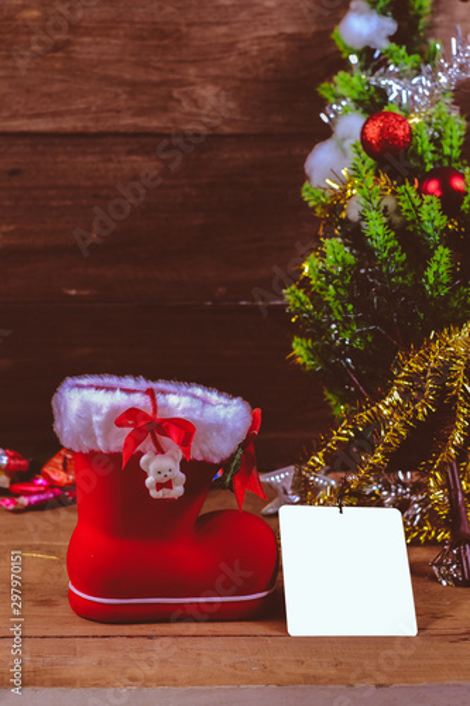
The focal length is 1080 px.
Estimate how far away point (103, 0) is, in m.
0.87
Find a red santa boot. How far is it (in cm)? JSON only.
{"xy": [163, 503], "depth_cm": 57.7}
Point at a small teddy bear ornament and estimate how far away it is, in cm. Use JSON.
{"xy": [164, 475], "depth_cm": 56.1}
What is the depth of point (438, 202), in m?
0.68
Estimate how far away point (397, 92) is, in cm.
75.3
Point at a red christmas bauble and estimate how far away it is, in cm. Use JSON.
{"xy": [386, 134], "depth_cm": 70.1}
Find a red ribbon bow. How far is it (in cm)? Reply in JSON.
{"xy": [249, 463], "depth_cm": 59.3}
